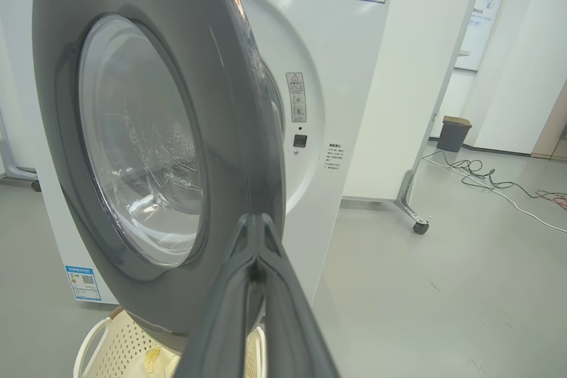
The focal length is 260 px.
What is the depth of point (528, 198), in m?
1.631
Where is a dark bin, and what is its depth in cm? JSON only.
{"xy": [455, 125], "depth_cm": 274.4}
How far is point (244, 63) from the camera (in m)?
0.134
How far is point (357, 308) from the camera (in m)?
0.716
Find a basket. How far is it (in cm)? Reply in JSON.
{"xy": [129, 355], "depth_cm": 51.1}
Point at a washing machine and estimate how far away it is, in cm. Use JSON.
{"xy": [245, 64], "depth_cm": 13.4}
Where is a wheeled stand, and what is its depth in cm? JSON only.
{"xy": [420, 226], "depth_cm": 111.0}
